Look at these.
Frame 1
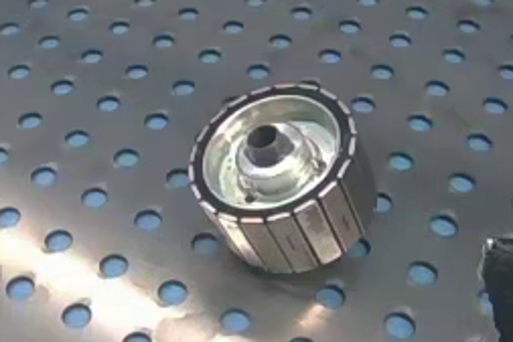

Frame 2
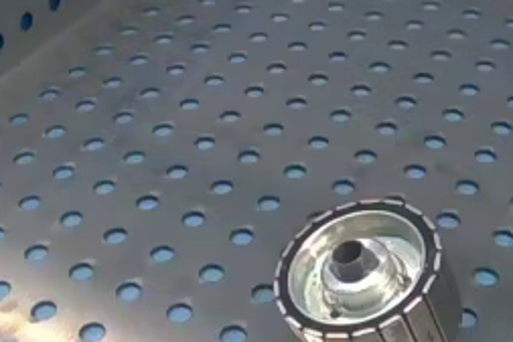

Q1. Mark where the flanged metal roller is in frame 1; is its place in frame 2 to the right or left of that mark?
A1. Right.

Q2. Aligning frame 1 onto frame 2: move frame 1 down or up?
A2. Down.

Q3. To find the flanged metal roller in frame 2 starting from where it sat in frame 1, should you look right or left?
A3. Right.

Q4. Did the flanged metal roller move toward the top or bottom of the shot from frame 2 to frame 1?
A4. Top.

